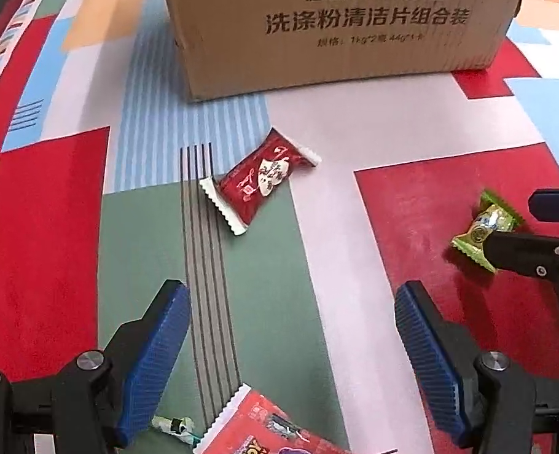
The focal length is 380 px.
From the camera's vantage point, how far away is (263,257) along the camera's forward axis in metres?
0.187

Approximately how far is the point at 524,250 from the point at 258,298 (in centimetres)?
12.3

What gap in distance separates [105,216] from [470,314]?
202mm

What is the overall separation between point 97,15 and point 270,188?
282 mm

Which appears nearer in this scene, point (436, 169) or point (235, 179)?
point (235, 179)

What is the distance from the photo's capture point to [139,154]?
21.8 cm

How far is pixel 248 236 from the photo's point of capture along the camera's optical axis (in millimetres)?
192

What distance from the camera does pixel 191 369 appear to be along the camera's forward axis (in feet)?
0.531

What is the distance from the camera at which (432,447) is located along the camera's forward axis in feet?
0.461

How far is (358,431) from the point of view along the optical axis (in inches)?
5.79

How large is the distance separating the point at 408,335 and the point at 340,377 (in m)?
0.072

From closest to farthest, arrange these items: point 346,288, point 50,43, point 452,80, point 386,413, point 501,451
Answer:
point 501,451
point 386,413
point 346,288
point 452,80
point 50,43

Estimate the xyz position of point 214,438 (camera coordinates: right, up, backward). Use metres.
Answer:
(-0.028, -0.090, -0.141)

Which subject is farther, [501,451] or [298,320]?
[298,320]

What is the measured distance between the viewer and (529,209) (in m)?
0.180

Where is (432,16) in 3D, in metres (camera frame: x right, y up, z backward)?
(0.095, 0.128, -0.194)

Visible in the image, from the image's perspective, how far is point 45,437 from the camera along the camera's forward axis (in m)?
0.142

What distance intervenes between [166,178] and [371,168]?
11.8cm

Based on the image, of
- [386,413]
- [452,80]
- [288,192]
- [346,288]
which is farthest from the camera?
[452,80]

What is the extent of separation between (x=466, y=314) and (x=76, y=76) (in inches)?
12.56

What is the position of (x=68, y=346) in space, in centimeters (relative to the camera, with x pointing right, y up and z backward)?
(-10.7, -6.3, -16.5)

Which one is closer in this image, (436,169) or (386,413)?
(386,413)

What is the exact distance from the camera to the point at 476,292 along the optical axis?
0.568 ft
